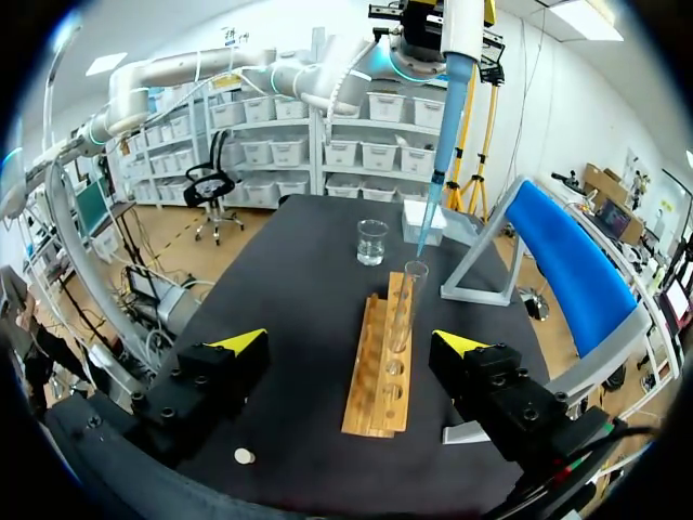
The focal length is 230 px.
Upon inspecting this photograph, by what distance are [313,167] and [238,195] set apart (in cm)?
90.9

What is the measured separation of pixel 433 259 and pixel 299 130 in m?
2.00

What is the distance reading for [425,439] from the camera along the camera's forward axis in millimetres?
217

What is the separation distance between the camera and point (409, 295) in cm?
19.2

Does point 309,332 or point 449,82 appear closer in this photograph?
point 449,82

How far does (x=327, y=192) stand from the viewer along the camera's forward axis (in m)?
2.12

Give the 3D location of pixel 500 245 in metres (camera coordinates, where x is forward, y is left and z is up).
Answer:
(2.014, -1.559, 0.078)

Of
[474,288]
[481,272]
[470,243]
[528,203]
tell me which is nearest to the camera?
[528,203]

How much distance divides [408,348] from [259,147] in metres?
2.08

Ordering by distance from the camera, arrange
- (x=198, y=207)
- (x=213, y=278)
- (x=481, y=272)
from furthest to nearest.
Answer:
1. (x=198, y=207)
2. (x=213, y=278)
3. (x=481, y=272)

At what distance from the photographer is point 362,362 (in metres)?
0.31

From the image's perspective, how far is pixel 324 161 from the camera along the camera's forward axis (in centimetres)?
191.7

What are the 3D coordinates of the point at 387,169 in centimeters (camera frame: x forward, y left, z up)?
(178.9, -29.8, 68.8)

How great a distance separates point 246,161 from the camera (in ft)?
6.58

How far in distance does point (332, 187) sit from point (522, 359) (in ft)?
6.38

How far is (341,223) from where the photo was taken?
0.65 m

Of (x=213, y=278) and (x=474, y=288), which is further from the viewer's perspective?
(x=213, y=278)

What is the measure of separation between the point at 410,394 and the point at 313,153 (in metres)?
1.91

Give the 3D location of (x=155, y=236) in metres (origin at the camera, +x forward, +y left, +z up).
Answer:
(1.898, 2.235, 0.184)

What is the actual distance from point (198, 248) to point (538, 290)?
10.091 ft

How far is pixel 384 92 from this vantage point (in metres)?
1.63

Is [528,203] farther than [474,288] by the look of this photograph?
No

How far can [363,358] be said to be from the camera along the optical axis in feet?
1.03
